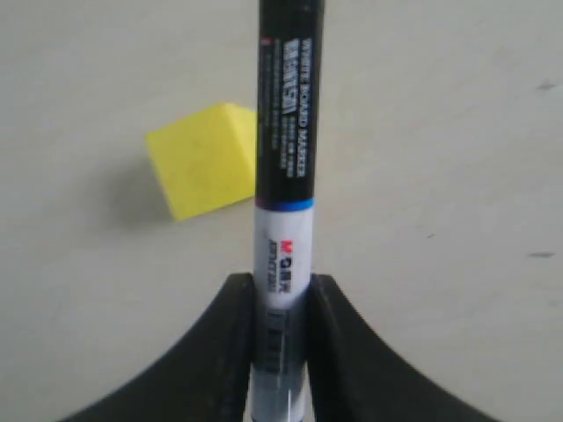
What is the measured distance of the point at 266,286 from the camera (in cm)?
9.9

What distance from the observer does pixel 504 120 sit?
265mm

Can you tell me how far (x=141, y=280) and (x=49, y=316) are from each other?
9.9 cm

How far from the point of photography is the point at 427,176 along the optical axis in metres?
0.281

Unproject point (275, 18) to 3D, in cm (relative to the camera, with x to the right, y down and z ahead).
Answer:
(-0.1, -3.4, 8.4)

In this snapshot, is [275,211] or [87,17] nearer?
[275,211]

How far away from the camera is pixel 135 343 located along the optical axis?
1.172ft

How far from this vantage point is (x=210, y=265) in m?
0.332

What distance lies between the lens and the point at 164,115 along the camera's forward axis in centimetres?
33.0

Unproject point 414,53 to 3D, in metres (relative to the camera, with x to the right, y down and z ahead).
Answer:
(0.085, -0.087, 0.275)

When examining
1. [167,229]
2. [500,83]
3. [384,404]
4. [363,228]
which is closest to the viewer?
[384,404]

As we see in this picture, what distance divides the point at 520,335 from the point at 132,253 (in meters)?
0.283

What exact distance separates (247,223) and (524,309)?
0.624ft

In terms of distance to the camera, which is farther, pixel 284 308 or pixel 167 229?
pixel 167 229

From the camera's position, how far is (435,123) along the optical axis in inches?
10.85

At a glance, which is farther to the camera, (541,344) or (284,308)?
(541,344)

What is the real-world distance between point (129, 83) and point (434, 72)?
221mm

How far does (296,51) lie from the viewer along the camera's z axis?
8.5 cm

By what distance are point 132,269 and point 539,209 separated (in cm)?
29.4

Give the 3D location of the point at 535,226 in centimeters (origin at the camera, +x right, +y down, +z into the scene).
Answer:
(15.6, 2.1, 26.7)

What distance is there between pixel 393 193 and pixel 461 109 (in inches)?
2.62

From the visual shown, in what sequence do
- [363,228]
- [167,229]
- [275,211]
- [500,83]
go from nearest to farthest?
[275,211], [500,83], [363,228], [167,229]

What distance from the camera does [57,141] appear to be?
0.359m
